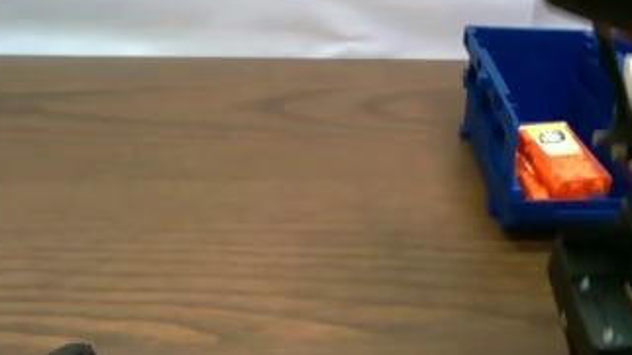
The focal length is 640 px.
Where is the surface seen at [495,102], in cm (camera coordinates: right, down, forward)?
(11.5, -4.7, 39.3)

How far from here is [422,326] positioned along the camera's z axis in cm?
33.2

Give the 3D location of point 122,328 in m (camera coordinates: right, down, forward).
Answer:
(-0.096, 0.076, 0.339)

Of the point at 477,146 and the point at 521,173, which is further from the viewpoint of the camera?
the point at 477,146

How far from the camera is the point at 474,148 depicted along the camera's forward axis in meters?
0.463

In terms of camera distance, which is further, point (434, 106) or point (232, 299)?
point (434, 106)

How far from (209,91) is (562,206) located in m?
0.322

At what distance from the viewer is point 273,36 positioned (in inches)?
24.02

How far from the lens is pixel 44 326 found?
1.120ft

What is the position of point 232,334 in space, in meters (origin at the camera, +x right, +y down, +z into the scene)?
(-0.041, 0.079, 0.332)

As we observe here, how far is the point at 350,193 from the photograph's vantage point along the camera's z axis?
434mm

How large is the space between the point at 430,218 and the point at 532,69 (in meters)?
0.160

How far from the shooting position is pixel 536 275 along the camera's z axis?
36.1cm

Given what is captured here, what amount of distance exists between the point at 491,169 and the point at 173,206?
0.680 ft

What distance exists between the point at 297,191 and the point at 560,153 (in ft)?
0.573

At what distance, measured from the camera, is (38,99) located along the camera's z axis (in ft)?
1.816

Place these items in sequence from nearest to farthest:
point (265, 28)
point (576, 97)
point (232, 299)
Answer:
point (232, 299) < point (576, 97) < point (265, 28)

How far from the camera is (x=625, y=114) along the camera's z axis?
251 millimetres

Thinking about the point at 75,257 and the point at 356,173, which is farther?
the point at 356,173

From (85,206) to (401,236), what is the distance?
0.202 m

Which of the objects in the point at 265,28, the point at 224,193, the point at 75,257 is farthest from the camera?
the point at 265,28

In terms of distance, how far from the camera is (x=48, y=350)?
329mm

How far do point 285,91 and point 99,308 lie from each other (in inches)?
10.68
